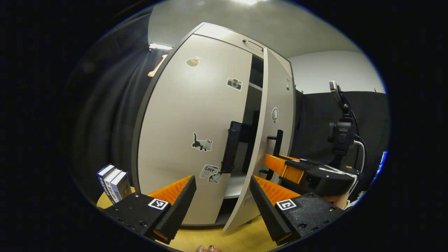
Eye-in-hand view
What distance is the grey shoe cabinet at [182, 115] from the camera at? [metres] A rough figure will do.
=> It's 0.24 m away.
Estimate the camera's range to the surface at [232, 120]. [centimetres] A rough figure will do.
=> 30 cm or so.
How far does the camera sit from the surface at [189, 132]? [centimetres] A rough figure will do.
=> Estimated at 25 cm.
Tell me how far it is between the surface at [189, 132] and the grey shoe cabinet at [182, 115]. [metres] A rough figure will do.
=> It's about 0.05 m.
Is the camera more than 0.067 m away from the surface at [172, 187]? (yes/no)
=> Yes.
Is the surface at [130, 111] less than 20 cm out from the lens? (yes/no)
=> No.
